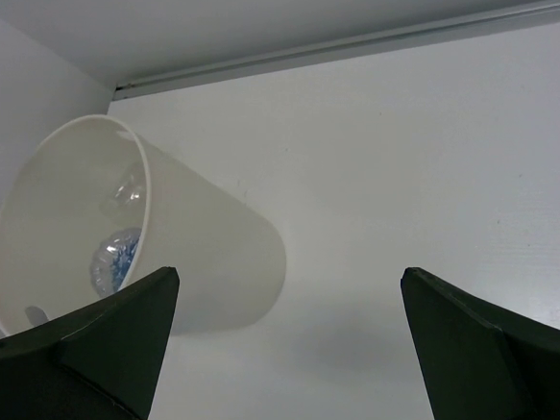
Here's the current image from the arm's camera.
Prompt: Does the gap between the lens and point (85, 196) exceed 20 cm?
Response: yes

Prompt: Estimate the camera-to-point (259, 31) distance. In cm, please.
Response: Roughly 58.7 cm.

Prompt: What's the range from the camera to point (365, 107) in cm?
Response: Estimated at 48.6 cm.

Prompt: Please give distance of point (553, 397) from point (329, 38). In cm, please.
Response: I'd say 59.0 cm.

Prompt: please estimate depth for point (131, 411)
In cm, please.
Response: About 10.7 cm.

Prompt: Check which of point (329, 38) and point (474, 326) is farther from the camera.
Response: I'd go with point (329, 38).

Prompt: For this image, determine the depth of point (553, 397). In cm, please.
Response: Looks like 6.0 cm.

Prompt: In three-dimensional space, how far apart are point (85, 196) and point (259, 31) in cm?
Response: It's about 36.5 cm.

